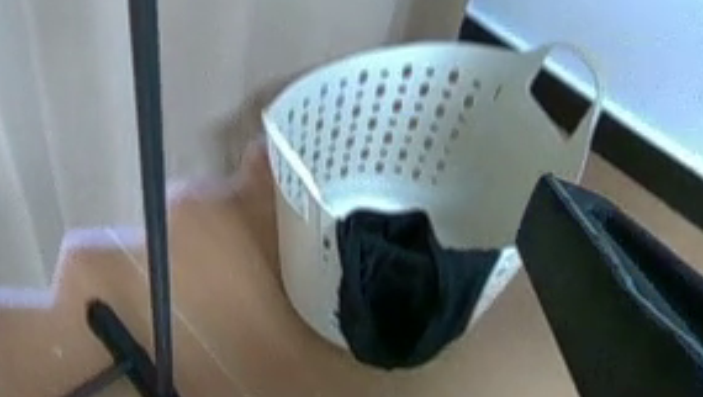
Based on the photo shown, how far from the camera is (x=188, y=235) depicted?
133.7 centimetres

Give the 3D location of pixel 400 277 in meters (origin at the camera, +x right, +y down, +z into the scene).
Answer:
(0.051, 0.091, 0.964)

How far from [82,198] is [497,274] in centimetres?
62.3

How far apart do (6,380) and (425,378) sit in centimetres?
62.3

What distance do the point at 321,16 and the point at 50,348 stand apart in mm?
671

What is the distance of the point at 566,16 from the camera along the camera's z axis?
1499mm

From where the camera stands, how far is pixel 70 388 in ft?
3.681

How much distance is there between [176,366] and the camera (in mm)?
1177

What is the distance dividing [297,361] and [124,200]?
1.200ft

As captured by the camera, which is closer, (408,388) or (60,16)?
(60,16)

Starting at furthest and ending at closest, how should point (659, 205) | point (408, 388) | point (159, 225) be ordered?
1. point (659, 205)
2. point (408, 388)
3. point (159, 225)

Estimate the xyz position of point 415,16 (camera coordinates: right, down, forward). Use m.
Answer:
(0.107, -0.338, 1.574)

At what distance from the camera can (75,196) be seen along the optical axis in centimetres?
120.7

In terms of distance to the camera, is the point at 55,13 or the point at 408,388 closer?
the point at 55,13

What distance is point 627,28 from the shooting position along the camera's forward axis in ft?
4.703

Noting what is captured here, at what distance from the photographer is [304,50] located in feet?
4.394

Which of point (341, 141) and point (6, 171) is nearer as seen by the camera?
point (6, 171)

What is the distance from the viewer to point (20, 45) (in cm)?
92.2

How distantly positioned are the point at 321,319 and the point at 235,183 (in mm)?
346

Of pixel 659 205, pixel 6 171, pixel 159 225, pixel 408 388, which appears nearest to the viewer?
pixel 159 225

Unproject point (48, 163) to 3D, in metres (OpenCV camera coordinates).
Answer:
(-0.433, -0.052, 1.102)

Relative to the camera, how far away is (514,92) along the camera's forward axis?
1.229 metres

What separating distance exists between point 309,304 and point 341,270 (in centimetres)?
22.7
